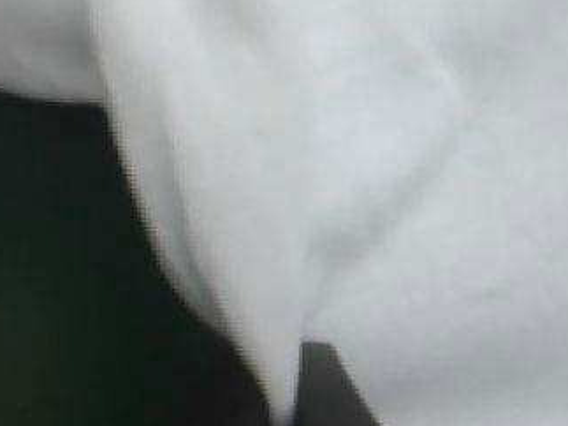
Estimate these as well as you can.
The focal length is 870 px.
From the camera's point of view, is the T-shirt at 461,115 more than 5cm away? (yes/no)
Yes

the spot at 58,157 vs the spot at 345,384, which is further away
The spot at 58,157

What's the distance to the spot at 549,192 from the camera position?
13.9cm

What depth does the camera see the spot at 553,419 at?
14.5cm

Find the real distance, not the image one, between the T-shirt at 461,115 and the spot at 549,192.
1.9cm

